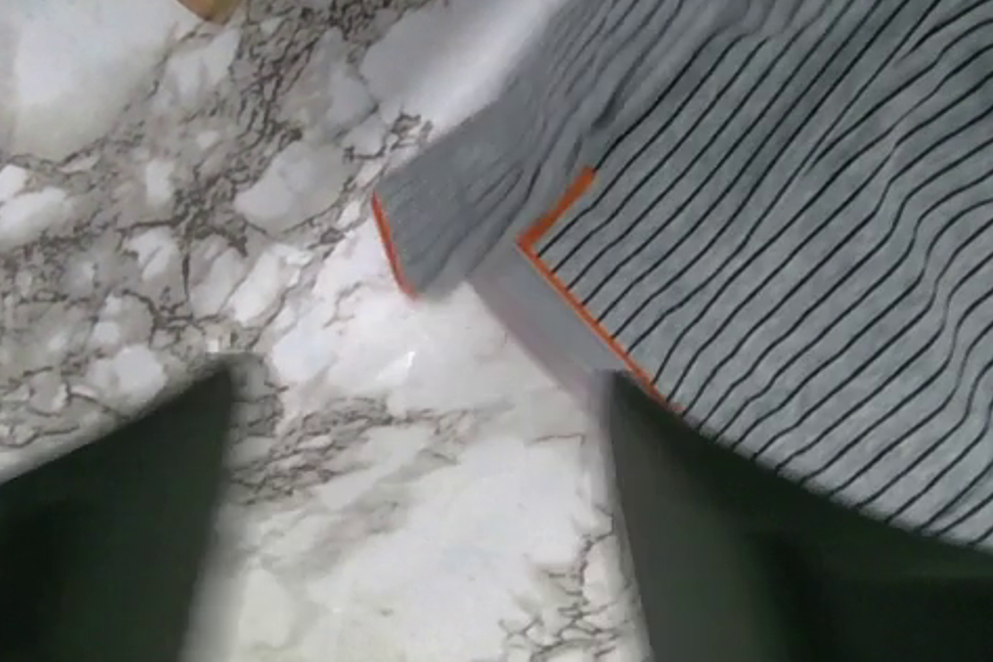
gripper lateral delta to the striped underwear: right by 10.5 centimetres
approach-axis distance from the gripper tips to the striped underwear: 9.0 centimetres
